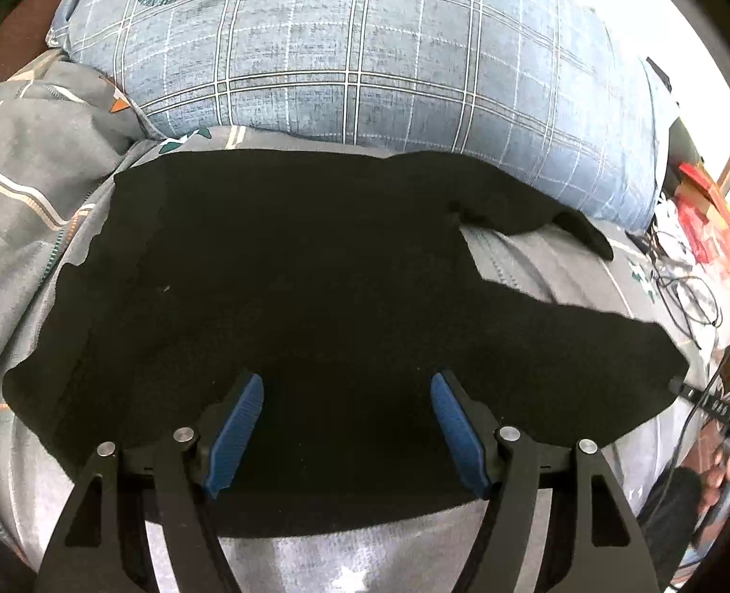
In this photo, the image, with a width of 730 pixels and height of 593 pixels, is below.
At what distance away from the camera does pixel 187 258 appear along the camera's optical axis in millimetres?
151

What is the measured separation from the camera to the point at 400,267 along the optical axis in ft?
0.56

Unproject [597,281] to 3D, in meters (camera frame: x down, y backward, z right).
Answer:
(-0.014, -0.214, 0.222)

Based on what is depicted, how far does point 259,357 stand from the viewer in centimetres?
12.6

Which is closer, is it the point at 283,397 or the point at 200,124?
the point at 283,397

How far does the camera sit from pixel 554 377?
0.450ft

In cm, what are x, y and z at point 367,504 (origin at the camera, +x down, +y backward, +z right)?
(8.3, -9.6, 0.2)

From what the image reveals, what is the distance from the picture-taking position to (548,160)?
36.7 cm

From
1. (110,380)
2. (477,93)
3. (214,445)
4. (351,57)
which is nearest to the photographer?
(214,445)

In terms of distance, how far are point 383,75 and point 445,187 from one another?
0.20m

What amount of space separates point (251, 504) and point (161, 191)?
8.67 inches

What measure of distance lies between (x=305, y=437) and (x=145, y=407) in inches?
2.98

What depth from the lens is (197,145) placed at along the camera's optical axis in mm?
250

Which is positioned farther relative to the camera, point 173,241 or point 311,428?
point 173,241

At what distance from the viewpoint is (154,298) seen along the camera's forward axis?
5.13 inches

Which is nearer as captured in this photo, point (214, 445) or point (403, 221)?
point (214, 445)

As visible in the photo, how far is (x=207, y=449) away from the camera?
62 mm

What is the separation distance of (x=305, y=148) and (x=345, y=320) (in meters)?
0.23

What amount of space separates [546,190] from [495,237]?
1.038 feet

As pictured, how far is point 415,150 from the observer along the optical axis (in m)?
0.36

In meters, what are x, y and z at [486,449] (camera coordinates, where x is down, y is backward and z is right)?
(0.042, -0.068, 0.034)

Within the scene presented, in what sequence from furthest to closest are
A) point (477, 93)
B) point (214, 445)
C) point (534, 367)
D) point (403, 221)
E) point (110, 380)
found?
point (477, 93)
point (403, 221)
point (534, 367)
point (110, 380)
point (214, 445)

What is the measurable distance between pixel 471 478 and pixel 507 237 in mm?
197
